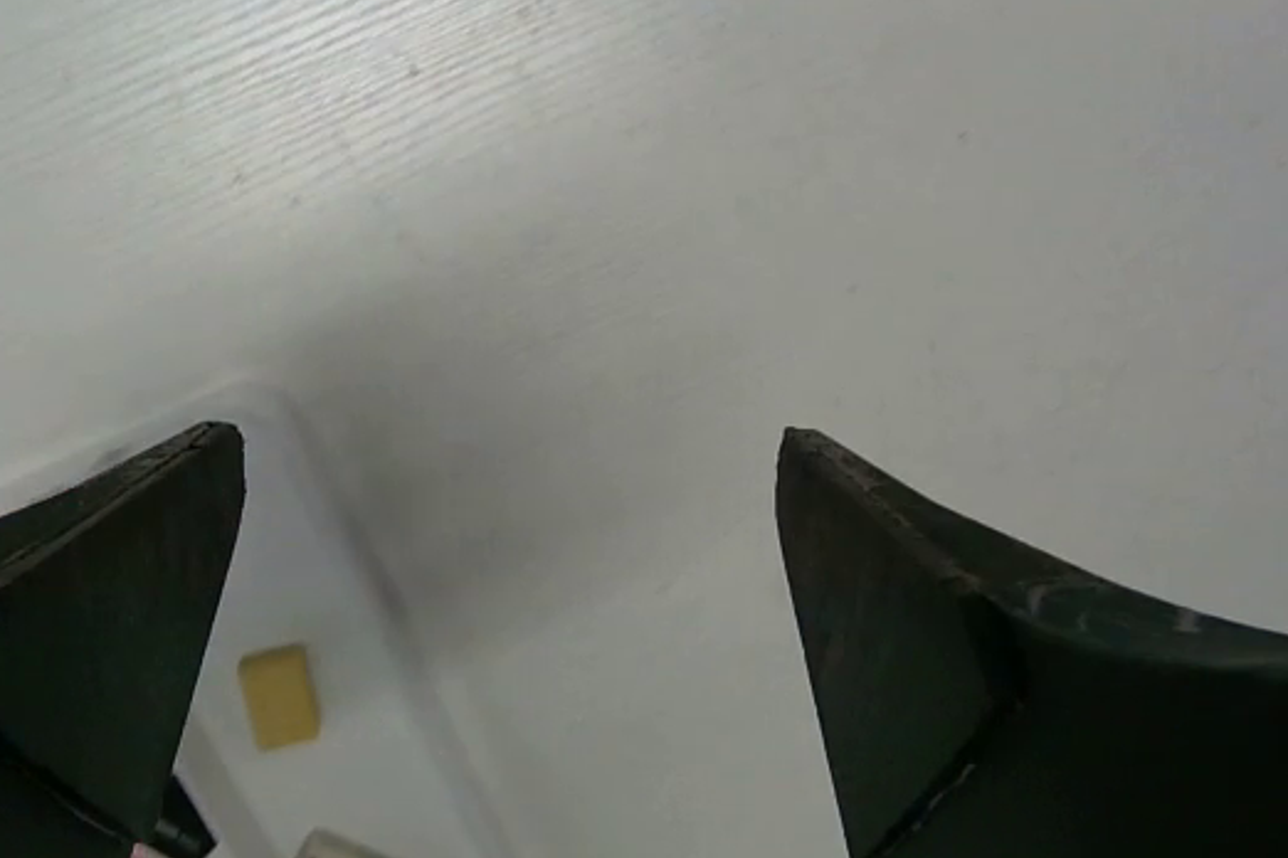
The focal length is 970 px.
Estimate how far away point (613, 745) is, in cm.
38.1
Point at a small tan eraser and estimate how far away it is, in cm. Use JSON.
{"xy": [275, 676], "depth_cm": 34.8}
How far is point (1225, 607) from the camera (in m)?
0.425
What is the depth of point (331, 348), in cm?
33.5
